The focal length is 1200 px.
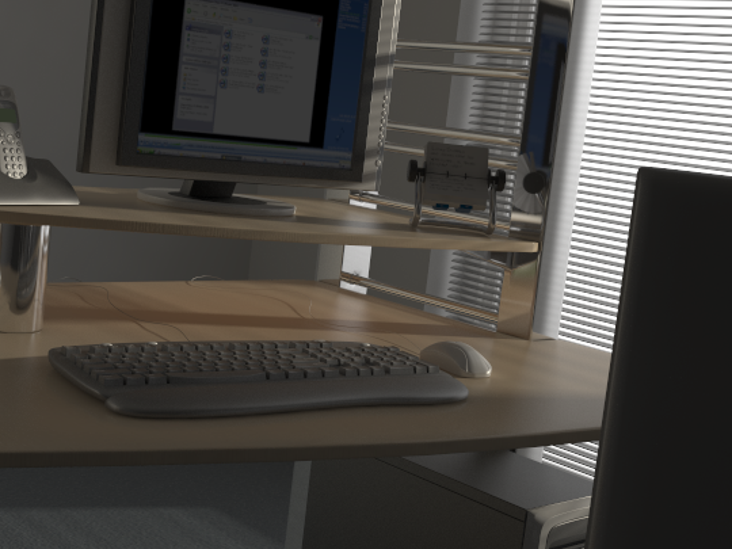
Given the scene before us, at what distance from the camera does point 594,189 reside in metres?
3.10

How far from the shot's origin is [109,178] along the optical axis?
3485mm

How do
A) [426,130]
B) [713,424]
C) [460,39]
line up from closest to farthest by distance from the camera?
[713,424] → [426,130] → [460,39]

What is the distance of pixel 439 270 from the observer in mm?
3316

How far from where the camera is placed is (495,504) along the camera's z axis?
166 centimetres

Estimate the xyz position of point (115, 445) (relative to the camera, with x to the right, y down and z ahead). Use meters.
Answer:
(-0.23, 0.16, 1.12)

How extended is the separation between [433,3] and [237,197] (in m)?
1.52

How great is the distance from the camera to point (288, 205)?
1889 mm

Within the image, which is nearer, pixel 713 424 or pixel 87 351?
pixel 713 424

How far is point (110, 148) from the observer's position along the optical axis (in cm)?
167

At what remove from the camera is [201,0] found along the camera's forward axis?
1.70 m

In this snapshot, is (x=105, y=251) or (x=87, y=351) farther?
(x=105, y=251)

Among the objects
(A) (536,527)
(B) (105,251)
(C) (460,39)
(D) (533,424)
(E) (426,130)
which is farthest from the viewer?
(B) (105,251)

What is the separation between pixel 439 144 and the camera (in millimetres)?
1900

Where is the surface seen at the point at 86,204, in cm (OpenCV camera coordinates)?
(-39, -10, 167)

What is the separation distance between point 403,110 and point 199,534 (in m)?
1.27

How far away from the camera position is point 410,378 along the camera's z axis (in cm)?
145

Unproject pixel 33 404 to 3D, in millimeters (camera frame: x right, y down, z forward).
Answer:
(-335, 131, 1220)

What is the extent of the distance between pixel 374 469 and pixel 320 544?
0.18 metres

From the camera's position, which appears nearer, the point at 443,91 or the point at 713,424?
the point at 713,424

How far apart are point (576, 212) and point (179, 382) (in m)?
2.00

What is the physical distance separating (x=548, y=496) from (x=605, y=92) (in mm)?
1626

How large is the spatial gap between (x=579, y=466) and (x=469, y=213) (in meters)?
1.17
